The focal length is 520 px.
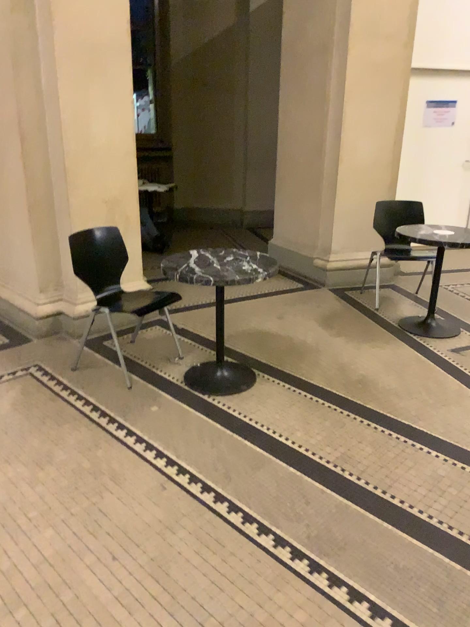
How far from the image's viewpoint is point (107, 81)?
3393mm

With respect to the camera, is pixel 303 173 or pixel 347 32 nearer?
pixel 347 32

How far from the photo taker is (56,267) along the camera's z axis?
3.67 meters

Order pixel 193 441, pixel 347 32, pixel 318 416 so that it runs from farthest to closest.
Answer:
pixel 347 32, pixel 318 416, pixel 193 441

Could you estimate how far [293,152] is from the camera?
495cm

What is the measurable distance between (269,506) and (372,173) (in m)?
3.59

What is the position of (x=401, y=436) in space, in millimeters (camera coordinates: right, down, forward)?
(814, 629, 2531)

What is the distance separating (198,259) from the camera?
2.84m

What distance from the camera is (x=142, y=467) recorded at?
7.48ft

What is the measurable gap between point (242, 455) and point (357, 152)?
3213 millimetres

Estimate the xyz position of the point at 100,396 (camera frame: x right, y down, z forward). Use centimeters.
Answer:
(-74, 50, 287)

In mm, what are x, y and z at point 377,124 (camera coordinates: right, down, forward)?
(1280, -1626, 4660)

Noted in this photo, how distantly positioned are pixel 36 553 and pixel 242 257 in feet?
5.63

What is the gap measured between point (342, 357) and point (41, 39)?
2735 millimetres

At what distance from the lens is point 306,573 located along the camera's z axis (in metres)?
1.75

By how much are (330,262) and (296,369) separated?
1950 mm

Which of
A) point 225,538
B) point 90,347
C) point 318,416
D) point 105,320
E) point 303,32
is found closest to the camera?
point 225,538

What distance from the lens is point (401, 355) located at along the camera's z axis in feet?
11.1

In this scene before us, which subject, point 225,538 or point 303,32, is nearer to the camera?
point 225,538

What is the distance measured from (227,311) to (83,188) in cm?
140

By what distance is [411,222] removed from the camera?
4488 millimetres

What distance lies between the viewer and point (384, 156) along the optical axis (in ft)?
15.9

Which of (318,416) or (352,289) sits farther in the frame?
(352,289)
